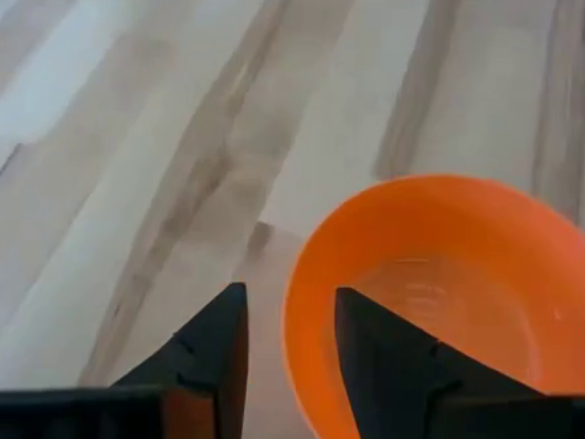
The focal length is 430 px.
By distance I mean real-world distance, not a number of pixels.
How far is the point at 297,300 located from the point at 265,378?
49mm

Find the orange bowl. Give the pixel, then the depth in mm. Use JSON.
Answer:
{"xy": [466, 312], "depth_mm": 190}

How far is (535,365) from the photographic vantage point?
0.588ft

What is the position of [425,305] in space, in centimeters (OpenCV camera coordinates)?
(5.7, 3.8, 19.1)

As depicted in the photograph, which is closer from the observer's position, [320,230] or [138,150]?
[320,230]

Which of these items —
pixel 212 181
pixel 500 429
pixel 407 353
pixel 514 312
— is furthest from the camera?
pixel 212 181

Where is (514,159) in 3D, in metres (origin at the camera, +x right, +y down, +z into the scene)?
(0.113, -0.030, 0.229)

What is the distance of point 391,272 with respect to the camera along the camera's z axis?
0.19m

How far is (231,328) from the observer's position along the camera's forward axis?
0.08 m

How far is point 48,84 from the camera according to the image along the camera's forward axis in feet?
0.81

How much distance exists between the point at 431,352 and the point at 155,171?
184 mm

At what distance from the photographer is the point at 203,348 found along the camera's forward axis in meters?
0.07

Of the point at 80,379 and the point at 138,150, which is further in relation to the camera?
the point at 138,150

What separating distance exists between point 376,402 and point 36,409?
0.205ft

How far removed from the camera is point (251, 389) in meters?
0.18

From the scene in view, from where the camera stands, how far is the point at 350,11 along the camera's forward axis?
0.904 feet

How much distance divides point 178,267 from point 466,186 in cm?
12.9

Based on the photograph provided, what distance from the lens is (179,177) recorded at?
0.22 m
